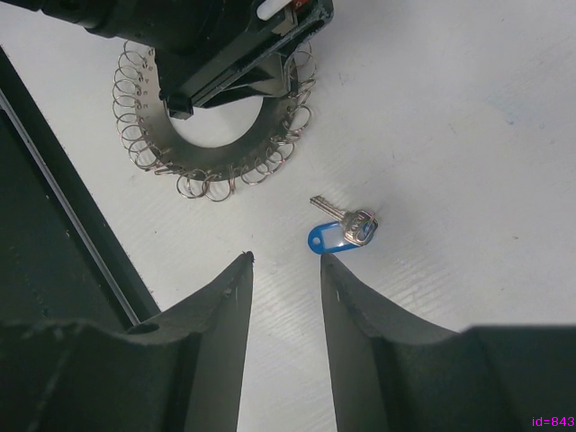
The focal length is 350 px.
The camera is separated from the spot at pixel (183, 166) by 11.2 inches.
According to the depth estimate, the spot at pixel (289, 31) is 5.9 inches from the camera.
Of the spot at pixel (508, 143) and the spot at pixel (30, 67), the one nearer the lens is the spot at pixel (508, 143).
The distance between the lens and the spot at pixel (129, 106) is 11.7 inches.
